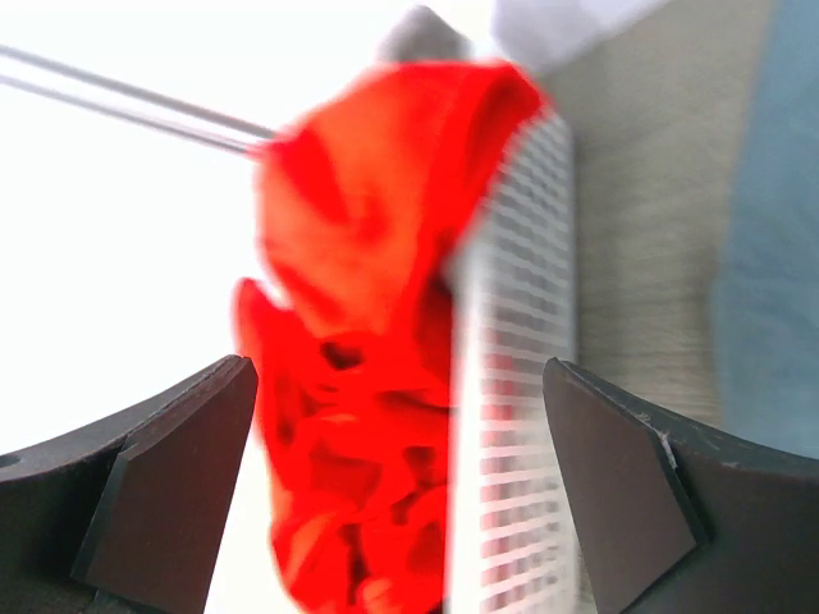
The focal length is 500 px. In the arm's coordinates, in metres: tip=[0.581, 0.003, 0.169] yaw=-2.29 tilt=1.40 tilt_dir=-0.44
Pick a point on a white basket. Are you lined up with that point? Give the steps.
White basket: at (513, 540)
Spot straight below the gripper: (675, 412)
Gap right in the picture ≈ -0.048 m
Gap up in the picture ≈ -0.053 m
Picture right, in the arm's axes = (cos(yaw), sin(yaw)) = (cos(-2.29), sin(-2.29)) = (-0.659, -0.752)
Picture up, in the arm's axes = (-sin(yaw), cos(yaw)) = (0.752, -0.659)
Move = gap right × picture right + gap up × picture up = -0.048 × (-0.659, -0.752) + (-0.053) × (0.752, -0.659) = (-0.008, 0.071) m
New position = tip + move = (0.581, 0.003) + (-0.008, 0.071) = (0.573, 0.074) m
Distance to move = √((-0.008)² + 0.071²) = 0.071 m
Lined up (within 0.02 m)? 0.071 ≥ 0.02, so no
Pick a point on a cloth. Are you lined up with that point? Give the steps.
Cloth: at (371, 191)
Spot straight below the gripper: (675, 412)
Gap right in the picture ≈ -0.013 m
Gap up in the picture ≈ 0.068 m
Picture right, in the arm's axes = (cos(yaw), sin(yaw)) = (cos(-2.29), sin(-2.29)) = (-0.659, -0.752)
Picture up, in the arm's axes = (-sin(yaw), cos(yaw)) = (0.752, -0.659)
Move = gap right × picture right + gap up × picture up = -0.013 × (-0.659, -0.752) + 0.068 × (0.752, -0.659) = (0.060, -0.035) m
New position = tip + move = (0.581, 0.003) + (0.060, -0.035) = (0.641, -0.032) m
Distance to move = √(0.060² + (-0.035)²) = 0.069 m
Lined up (within 0.02 m)? 0.069 ≥ 0.02, so no
